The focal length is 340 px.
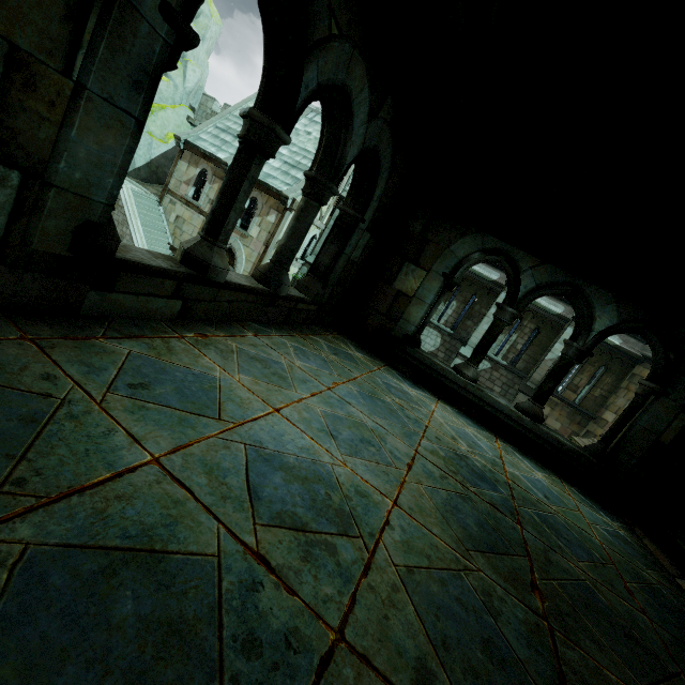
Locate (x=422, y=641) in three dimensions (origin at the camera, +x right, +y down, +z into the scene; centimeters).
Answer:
(28, 104, 119)

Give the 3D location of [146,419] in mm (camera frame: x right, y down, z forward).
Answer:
(-841, 328, 1467)

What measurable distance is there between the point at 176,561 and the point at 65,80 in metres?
1.83

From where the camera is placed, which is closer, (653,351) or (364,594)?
(364,594)

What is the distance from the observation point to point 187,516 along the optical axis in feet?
3.79

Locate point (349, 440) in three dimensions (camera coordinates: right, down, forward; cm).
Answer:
(5, 65, 227)

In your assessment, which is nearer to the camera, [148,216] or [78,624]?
[78,624]

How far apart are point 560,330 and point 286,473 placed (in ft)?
66.4

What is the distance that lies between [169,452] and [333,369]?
7.23 feet

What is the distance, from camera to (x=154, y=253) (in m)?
2.44

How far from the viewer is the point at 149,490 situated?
117 cm

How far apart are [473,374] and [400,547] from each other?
367 cm

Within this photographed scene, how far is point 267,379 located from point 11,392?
1387 mm

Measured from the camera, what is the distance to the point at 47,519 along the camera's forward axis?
3.05ft

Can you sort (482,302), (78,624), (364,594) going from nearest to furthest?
(78,624)
(364,594)
(482,302)

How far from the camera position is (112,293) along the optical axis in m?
2.03

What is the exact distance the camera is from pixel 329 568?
126 cm

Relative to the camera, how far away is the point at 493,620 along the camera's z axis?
1467 mm

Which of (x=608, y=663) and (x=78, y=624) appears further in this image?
(x=608, y=663)

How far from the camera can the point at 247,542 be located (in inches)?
46.7

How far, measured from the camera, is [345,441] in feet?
7.30

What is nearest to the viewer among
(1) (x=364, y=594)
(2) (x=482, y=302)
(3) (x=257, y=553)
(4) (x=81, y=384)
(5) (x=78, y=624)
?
(5) (x=78, y=624)

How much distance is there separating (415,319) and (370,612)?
419 cm
